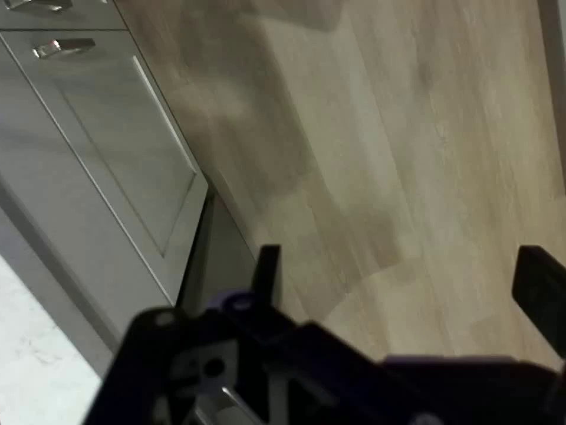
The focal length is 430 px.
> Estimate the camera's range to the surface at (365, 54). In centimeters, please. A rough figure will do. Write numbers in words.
one hundred twenty centimetres
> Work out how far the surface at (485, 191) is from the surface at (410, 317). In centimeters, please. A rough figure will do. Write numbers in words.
fifty-two centimetres
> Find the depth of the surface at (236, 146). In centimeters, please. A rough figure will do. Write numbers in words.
one hundred twenty-seven centimetres
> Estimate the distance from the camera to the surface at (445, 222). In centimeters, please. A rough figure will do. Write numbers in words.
one hundred forty-two centimetres
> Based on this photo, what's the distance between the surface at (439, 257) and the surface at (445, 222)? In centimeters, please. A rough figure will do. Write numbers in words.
thirteen centimetres
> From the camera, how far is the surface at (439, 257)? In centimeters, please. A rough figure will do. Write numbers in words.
one hundred forty-seven centimetres
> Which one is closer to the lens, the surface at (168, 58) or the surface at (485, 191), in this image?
the surface at (168, 58)
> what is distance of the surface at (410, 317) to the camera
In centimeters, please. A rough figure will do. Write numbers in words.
one hundred fifty-six centimetres
